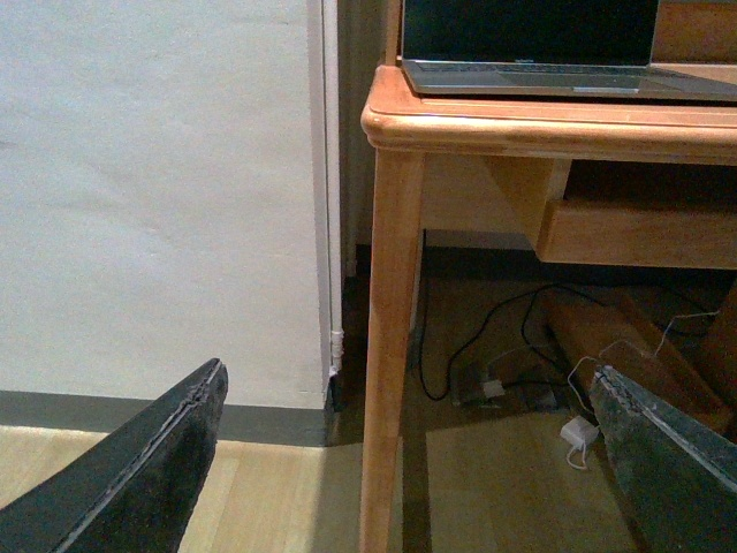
the spot at pixel (198, 380) depth from viewpoint	8.9 cm
the white wall at (151, 196) depth	68.1 cm
